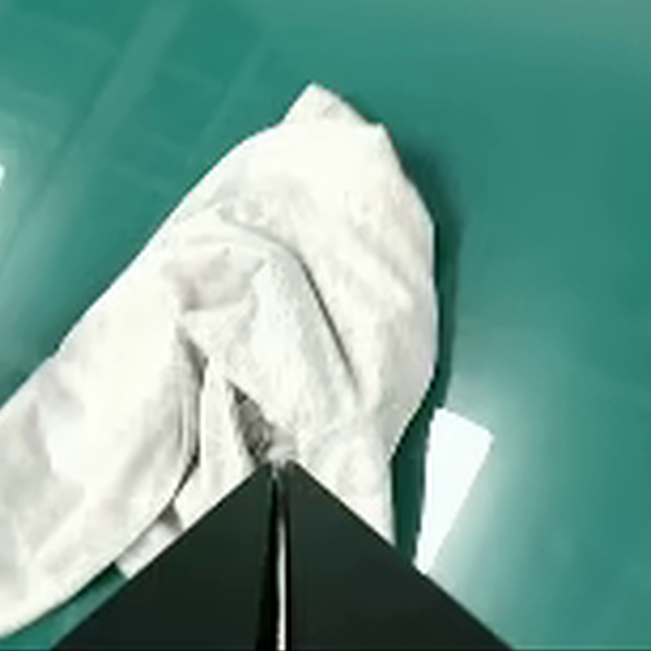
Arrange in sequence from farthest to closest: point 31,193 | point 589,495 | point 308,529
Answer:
point 31,193 → point 589,495 → point 308,529

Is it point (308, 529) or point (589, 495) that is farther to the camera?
point (589, 495)

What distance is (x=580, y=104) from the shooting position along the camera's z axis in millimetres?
562

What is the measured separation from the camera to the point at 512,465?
522 mm

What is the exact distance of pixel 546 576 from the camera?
501mm

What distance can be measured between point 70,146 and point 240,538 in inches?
23.81

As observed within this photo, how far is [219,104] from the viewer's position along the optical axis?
2.141 feet

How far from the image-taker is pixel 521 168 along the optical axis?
565 millimetres

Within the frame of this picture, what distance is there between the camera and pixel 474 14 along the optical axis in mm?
602

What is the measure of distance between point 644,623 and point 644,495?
60mm

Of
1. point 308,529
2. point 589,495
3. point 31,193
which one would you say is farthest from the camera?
point 31,193

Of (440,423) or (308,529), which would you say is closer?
(308,529)

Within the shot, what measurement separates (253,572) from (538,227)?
1.484 ft

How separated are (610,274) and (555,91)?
0.375 ft

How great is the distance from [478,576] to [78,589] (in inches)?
9.46

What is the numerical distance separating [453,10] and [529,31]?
0.167ft

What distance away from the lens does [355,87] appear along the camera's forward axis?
0.62 meters

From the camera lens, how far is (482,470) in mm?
526

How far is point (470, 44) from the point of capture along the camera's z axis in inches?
23.53

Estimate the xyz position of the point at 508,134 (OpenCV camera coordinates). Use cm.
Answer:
(10.4, -10.9, 57.3)

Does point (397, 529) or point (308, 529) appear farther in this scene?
point (397, 529)

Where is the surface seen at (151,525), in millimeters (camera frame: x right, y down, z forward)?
(-104, 120, 576)

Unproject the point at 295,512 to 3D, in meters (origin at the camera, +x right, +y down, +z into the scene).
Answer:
(-0.004, 0.027, 0.141)
